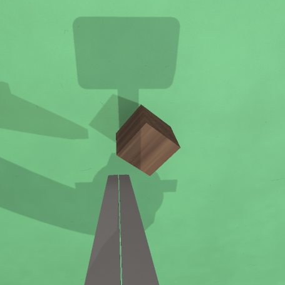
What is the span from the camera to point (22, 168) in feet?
0.639

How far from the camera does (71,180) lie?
0.208 metres

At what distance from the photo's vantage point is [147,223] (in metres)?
0.250

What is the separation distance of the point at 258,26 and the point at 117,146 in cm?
12.3

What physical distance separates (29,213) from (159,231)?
0.466 feet

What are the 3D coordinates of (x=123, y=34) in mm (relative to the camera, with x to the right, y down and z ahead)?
(-13, -71, 150)

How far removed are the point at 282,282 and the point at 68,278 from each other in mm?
299

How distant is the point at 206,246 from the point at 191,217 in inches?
2.23

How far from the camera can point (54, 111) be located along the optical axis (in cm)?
17.1

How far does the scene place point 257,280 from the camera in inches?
13.13

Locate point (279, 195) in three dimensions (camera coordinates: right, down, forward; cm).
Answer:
(13.8, 5.4, 24.6)

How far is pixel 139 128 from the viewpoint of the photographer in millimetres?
153

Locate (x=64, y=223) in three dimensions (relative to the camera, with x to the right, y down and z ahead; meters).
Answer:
(-0.084, 0.088, 0.237)

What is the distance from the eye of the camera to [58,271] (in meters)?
0.281

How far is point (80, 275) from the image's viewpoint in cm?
29.1

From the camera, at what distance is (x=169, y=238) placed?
0.267 m
